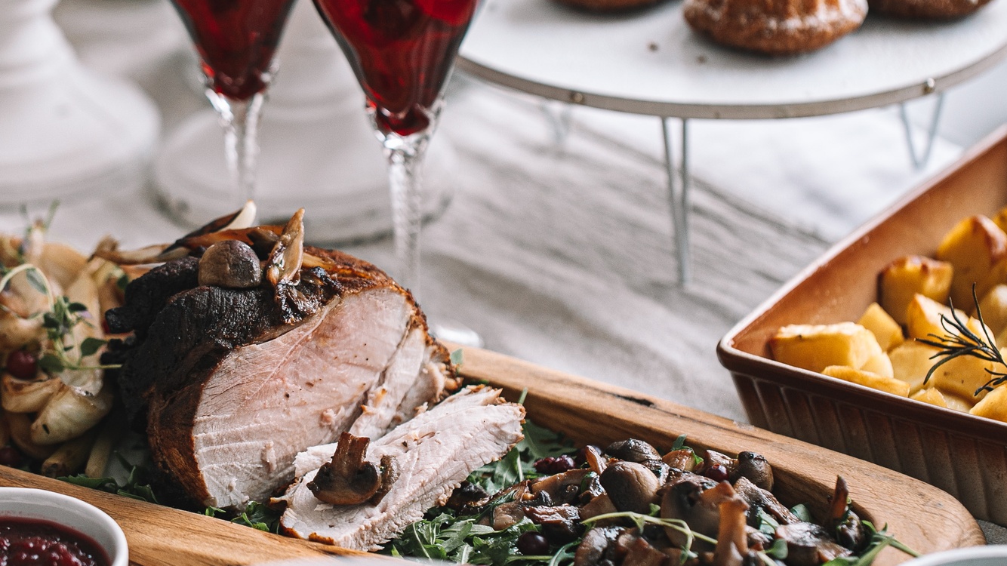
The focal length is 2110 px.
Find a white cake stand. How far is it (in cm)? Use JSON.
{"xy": [715, 72], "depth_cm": 108.8}
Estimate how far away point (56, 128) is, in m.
1.298
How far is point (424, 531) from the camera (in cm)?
89.4
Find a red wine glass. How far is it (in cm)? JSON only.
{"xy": [401, 19], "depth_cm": 93.0}
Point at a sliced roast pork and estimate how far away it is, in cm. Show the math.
Location: (266, 367)
Edges: (121, 398), (431, 338)
Span in pixels = √((431 - 121)² + (398 - 338)²) = 316 px
Physical span ≈ 13.7 cm
Distance from the camera = focal length · physical span / span in pixels = 2110 · 13.7 / 316 = 91.5 cm
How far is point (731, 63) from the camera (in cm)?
110.0
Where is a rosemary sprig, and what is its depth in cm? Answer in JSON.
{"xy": [999, 362], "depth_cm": 92.3}
